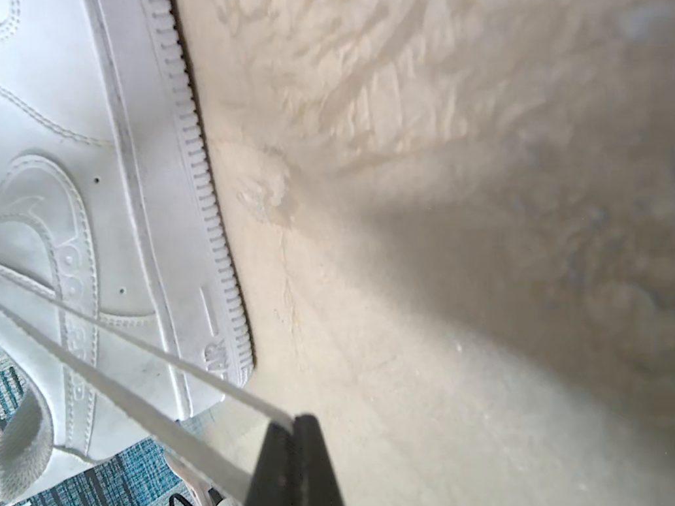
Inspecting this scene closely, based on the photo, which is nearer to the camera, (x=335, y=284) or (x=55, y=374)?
(x=335, y=284)

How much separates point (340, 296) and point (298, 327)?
4.0 centimetres

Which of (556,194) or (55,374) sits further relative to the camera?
(55,374)

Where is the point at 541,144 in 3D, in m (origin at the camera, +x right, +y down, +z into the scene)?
(0.029, -0.015, 0.065)

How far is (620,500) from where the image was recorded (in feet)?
0.272

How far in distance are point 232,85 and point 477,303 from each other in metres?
0.093

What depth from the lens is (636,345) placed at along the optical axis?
0.224 ft

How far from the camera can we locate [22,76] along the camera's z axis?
13.4 cm

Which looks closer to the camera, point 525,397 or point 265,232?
point 525,397

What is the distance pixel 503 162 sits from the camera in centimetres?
7.1

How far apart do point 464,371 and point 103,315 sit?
133mm

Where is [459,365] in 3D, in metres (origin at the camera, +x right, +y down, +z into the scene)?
(0.025, 0.022, 0.102)

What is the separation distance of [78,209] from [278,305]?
81mm

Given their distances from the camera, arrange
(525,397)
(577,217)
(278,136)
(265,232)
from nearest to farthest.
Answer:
(577,217), (525,397), (278,136), (265,232)

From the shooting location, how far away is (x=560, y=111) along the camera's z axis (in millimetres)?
61

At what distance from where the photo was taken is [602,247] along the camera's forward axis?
0.215ft

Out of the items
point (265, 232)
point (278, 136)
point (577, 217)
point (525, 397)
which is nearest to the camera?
point (577, 217)

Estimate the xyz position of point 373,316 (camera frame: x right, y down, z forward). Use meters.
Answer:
(0.009, 0.015, 0.121)

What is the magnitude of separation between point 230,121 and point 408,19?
87mm

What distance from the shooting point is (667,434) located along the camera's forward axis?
7.1 cm

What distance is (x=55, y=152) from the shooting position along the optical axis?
0.467ft

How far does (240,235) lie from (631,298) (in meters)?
0.137

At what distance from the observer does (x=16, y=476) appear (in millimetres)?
187
